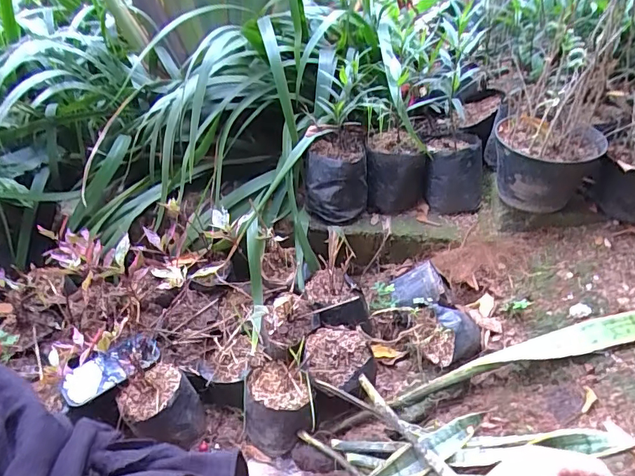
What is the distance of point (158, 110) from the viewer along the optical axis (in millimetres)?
977

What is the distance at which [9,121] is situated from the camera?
3.284 ft

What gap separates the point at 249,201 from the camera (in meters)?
0.882

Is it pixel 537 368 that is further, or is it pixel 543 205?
pixel 543 205

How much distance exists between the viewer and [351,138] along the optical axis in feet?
3.087

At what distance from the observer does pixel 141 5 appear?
1.074 meters

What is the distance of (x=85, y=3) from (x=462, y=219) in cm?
120.2

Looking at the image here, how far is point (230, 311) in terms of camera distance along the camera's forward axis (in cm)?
88.1

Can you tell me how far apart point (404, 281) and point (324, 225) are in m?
0.204

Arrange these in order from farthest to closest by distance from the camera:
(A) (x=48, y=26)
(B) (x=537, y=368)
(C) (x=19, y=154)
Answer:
(A) (x=48, y=26) > (C) (x=19, y=154) > (B) (x=537, y=368)

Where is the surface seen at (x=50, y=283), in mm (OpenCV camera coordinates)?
(-539, 91, 927)

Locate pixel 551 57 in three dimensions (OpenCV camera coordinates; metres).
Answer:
(0.390, -0.301, 0.764)

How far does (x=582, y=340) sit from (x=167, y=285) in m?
0.722

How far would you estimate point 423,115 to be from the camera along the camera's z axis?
1.017 metres

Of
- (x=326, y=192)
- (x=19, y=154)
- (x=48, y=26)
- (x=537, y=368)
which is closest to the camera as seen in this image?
(x=537, y=368)

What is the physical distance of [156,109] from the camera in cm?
98.3

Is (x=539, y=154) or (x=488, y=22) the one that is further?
(x=488, y=22)

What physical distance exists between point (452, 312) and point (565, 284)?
20.8cm

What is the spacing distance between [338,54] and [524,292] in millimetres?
629

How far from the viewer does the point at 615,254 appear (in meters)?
0.809

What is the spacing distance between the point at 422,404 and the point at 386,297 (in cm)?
21.6

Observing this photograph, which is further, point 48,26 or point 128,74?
point 48,26

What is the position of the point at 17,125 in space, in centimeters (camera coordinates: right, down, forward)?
(-65.6, -24.6, 100.6)
